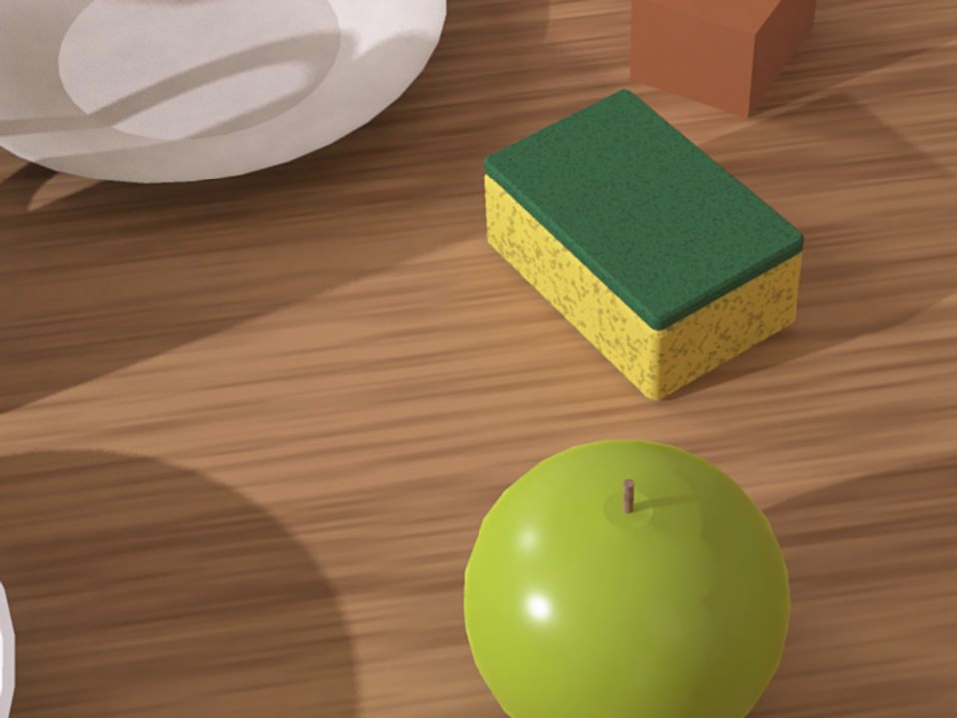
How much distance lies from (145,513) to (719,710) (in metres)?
0.188

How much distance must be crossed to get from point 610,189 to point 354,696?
0.578 ft

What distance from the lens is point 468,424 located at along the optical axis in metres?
0.572

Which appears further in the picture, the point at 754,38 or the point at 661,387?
the point at 754,38

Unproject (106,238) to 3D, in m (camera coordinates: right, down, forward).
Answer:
(-0.124, -0.040, 0.632)

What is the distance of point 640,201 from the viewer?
1.899ft

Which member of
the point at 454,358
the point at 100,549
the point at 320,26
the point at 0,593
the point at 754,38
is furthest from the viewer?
the point at 320,26

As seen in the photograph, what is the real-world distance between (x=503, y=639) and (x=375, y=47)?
0.287m

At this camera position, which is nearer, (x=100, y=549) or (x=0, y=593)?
(x=0, y=593)

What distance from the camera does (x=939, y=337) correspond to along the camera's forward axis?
58.8 cm

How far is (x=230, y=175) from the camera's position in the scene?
0.621m

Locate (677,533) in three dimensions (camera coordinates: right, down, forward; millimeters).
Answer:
(47, 41, 450)

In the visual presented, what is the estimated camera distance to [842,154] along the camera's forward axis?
2.117 ft

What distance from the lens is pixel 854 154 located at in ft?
2.116

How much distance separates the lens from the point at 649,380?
0.567 meters

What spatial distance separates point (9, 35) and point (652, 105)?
23.4 cm

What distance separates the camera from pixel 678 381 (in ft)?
1.878
